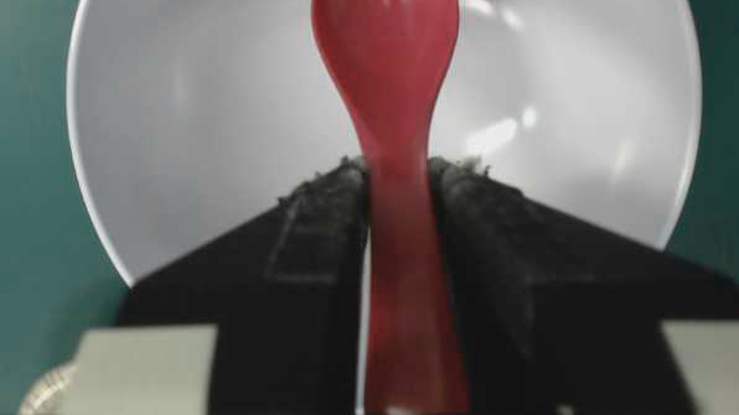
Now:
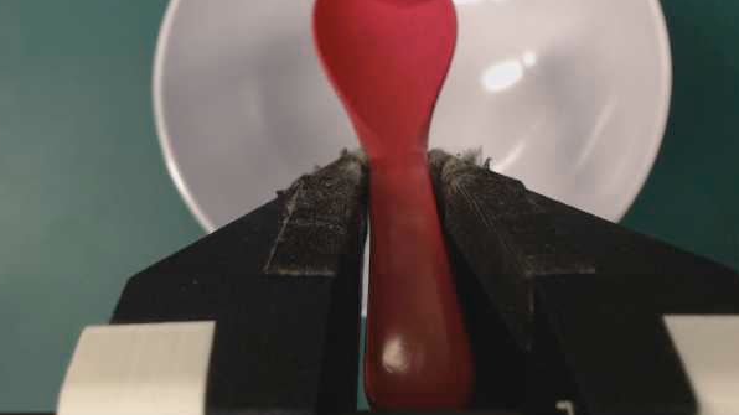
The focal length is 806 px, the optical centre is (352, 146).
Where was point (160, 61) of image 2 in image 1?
[74, 79]
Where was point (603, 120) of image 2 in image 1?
[602, 171]
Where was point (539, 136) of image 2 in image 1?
[528, 147]
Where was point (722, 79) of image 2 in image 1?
out of view
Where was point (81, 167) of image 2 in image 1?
[3, 108]
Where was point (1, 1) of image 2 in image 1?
out of view
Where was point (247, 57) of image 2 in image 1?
[187, 32]
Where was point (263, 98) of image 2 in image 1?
[208, 77]
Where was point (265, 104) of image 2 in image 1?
[211, 84]
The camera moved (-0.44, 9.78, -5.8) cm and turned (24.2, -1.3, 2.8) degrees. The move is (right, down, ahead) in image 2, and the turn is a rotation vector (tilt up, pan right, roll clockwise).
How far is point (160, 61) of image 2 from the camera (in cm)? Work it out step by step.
In image 1: (74, 79)
Lens distortion: small
With the camera's turn undone = (74, 79) rotated by (-24.2, 1.3, -2.8) degrees = (84, 444)
Parallax in y = 444 - 61 = 383 px
Pixels from centre = 444 - 146 = 298 px
Depth = (focal length * move down - pixels from centre * move ahead) / parallax = (806 * 9.78 - 298 * (-5.8)) / 383 = (7882.68 - (-1728.4)) / 383 = 9611.08 / 383 = 25.1 cm
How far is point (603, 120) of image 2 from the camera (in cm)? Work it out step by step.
In image 1: (602, 171)
Lens distortion: small
With the camera's turn undone = (602, 171) rotated by (-24.2, 1.3, -2.8) degrees = (661, 525)
Parallax in y = 525 - 120 = 405 px
Pixels from centre = 525 - 146 = 379 px
Depth = (focal length * move down - pixels from centre * move ahead) / parallax = (806 * 9.78 - 379 * (-5.8)) / 405 = (7882.68 - (-2198.2)) / 405 = 10080.88 / 405 = 24.9 cm
